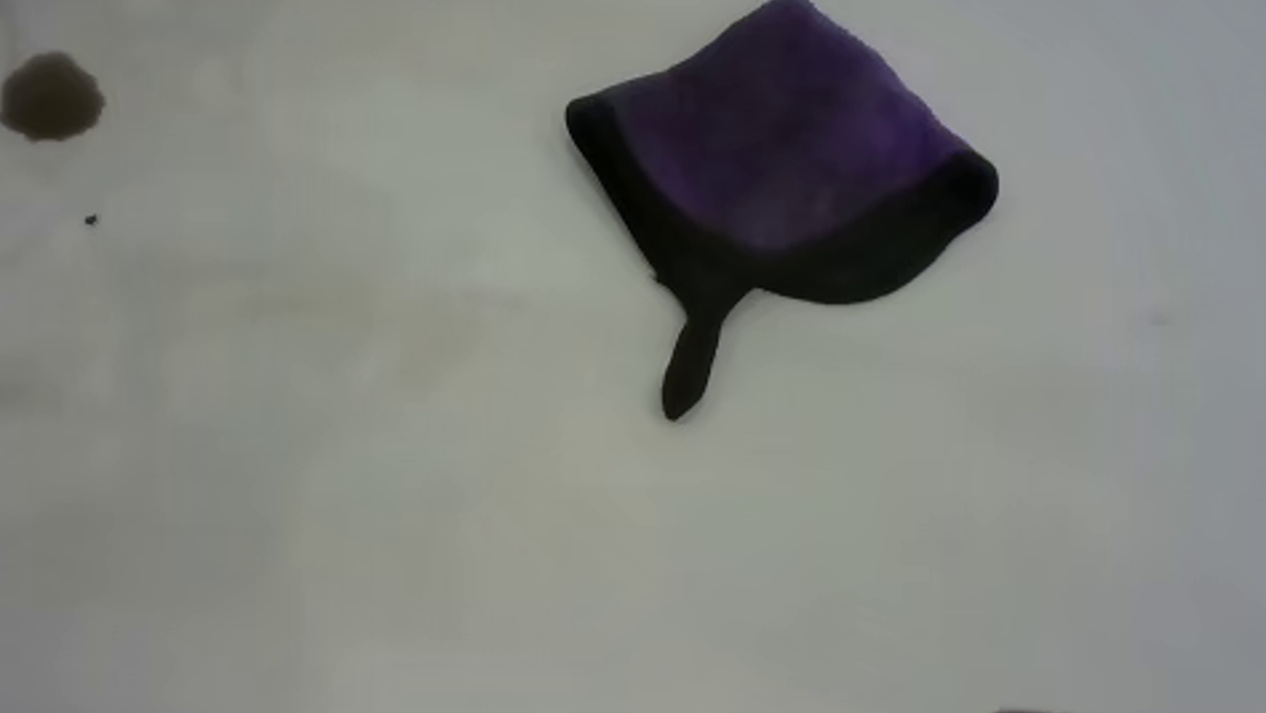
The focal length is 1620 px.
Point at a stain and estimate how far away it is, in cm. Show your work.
Pixel: (52, 100)
Opposite edges: (1, 97), (102, 97)
Size in pixels = 102 - 1 = 101 px
Real size ≈ 3.6 cm
Depth = focal length * real size / size in pixels = 1620 * 3.6 / 101 = 57.7 cm
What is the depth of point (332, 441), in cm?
52.6
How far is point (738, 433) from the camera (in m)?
0.534
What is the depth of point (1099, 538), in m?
0.519
